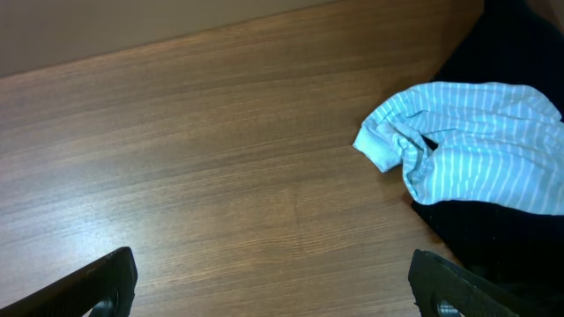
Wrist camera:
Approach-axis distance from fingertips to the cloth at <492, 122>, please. 25.5 centimetres
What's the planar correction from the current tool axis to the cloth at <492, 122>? right 25.2 centimetres; down 3.1 centimetres
